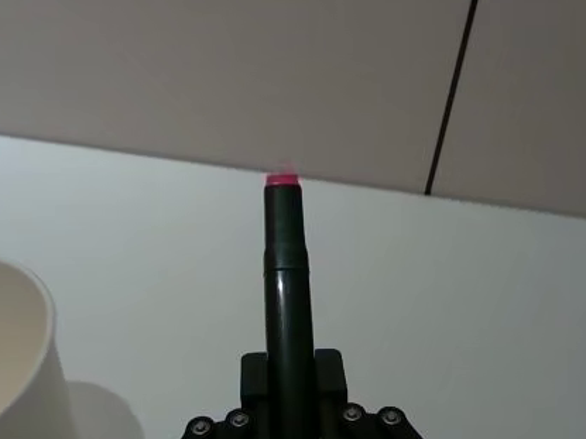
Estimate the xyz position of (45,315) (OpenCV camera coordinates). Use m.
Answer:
(-0.096, 0.037, 0.214)

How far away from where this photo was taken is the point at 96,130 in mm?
476

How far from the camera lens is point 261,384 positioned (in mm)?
158

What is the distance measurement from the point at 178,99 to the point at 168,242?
116 mm

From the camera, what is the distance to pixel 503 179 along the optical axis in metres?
0.433

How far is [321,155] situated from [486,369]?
20.1 centimetres

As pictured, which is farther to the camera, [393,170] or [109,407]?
[393,170]

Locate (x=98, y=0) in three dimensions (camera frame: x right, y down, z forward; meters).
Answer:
(-0.142, -0.159, 0.394)

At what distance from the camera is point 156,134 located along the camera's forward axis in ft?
1.531

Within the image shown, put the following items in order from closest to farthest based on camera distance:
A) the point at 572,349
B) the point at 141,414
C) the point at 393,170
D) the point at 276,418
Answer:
the point at 276,418 → the point at 141,414 → the point at 572,349 → the point at 393,170

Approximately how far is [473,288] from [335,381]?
0.254 m

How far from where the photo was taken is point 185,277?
1.268ft

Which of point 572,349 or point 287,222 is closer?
point 287,222

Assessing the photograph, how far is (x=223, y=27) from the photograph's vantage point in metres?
0.390

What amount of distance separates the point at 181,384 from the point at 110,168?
21.8 centimetres

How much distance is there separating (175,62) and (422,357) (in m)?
0.274

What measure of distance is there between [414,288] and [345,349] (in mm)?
70

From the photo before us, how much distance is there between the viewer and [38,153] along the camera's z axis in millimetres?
482

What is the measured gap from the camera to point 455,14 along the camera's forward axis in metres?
0.354

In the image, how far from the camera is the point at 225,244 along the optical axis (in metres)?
0.409

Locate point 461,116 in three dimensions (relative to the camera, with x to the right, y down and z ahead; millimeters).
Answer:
(121, -75, 402)

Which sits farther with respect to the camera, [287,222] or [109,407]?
[109,407]

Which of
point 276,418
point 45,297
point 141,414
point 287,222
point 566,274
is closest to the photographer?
point 276,418
